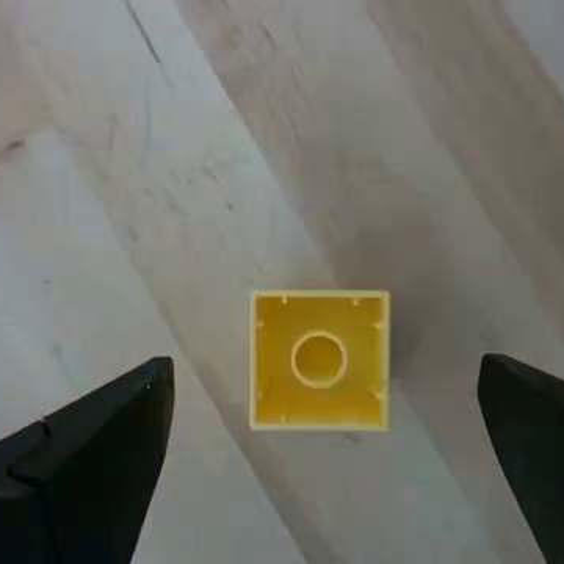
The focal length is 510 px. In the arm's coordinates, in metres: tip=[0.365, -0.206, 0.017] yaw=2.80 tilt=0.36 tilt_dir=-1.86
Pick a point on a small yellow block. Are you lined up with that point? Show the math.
Small yellow block: pixel (320, 359)
Spot straight below the gripper: (327, 368)
Error right in the picture ≈ -0.002 m
Error up in the picture ≈ 0.002 m
Picture right, in the arm's axes = (cos(yaw), sin(yaw)) = (cos(2.80), sin(2.80)) = (-0.942, 0.335)
Picture up, in the arm's axes = (-sin(yaw), cos(yaw)) = (-0.335, -0.942)
Move = error right × picture right + error up × picture up = -0.002 × (-0.942, 0.335) + 0.002 × (-0.335, -0.942) = (0.001, -0.003) m
Goal = tip + move = (0.365, -0.206) + (0.001, -0.003) = (0.366, -0.209) m
Length of the move = √(0.001² + (-0.003)²) = 0.003 m
Lined up (within 0.02 m)? 0.003 < 0.02, so yes
